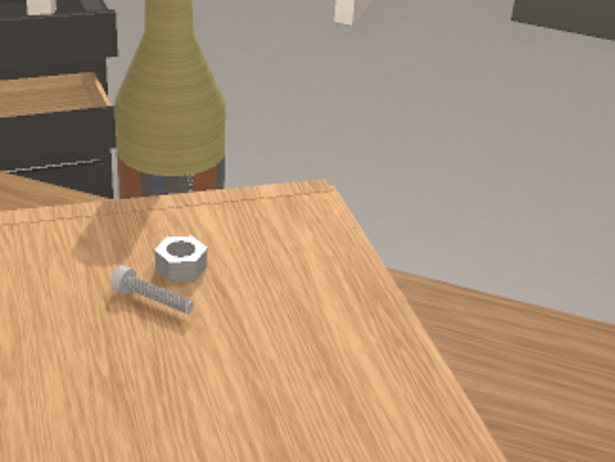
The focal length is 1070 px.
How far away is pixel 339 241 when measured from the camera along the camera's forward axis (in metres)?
0.654

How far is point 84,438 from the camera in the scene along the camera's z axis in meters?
0.499

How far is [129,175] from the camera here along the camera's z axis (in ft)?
2.455

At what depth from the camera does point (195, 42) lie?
0.722 m

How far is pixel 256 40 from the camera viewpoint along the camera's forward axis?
294.7 cm
